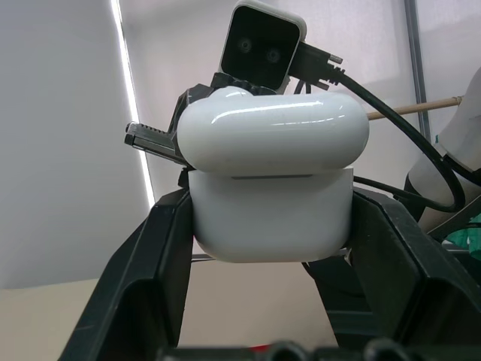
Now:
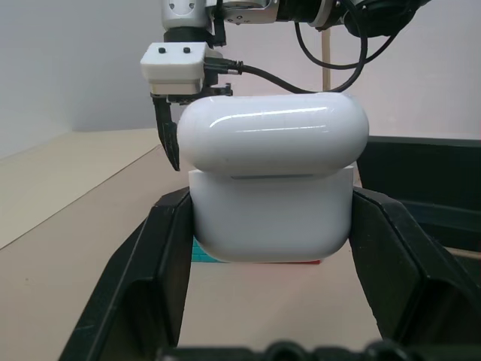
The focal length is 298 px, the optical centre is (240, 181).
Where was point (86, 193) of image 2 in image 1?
out of view
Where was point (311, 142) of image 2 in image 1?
moved
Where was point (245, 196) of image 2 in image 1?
moved
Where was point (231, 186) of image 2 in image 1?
moved
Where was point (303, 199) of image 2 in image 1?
moved
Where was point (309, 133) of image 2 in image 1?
moved
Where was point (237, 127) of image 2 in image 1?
moved
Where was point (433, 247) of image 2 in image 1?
on the gripper
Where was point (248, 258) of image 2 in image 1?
on the gripper
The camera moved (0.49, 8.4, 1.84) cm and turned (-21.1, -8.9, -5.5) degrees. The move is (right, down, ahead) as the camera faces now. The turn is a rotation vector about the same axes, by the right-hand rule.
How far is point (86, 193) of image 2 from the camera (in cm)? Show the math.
Match in image 1: out of view, so can't triangulate
Depth by eye ≈ 39.8 cm
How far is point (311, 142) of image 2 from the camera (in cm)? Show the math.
Match in image 1: it moved, so can't triangulate
Depth by eye ≈ 7.1 cm
